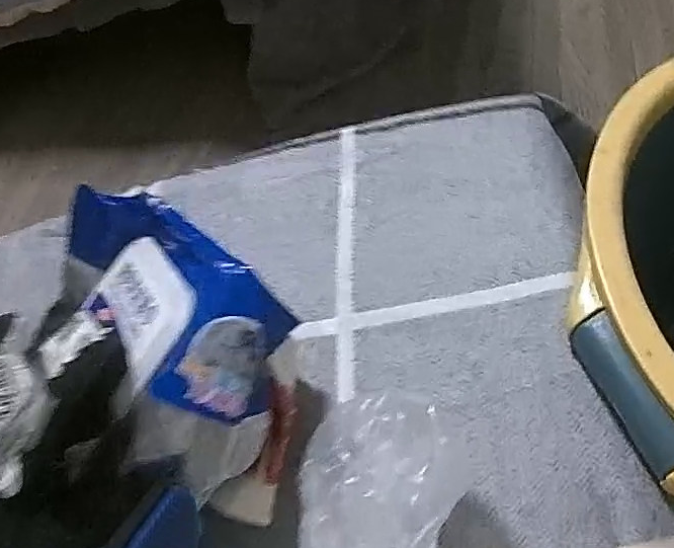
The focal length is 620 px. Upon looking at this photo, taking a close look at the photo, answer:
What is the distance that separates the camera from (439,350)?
10.03 inches

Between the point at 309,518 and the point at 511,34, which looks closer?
the point at 309,518

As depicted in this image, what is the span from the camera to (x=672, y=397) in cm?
18.5

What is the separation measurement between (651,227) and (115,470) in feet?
0.975

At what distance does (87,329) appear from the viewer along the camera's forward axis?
22.3 cm

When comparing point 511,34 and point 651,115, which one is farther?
point 511,34

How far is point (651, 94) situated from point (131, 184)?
604 mm

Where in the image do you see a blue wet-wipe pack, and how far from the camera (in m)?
[193,313], 0.211 m

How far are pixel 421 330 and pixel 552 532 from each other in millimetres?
100

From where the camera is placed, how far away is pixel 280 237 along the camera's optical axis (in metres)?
0.311

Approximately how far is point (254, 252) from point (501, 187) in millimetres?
125

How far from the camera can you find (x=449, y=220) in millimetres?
287

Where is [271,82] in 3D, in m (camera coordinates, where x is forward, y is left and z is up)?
(0.700, 0.081, 0.221)

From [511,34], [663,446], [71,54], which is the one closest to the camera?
[663,446]

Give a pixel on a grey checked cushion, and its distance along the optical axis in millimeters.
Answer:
[507, 424], 230 millimeters

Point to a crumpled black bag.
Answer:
(52, 455)

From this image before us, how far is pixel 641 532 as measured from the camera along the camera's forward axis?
7.46 inches

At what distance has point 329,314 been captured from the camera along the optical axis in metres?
0.280

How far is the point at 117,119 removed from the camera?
79.4cm

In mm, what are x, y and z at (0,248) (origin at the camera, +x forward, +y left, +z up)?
(372, 226, 20)
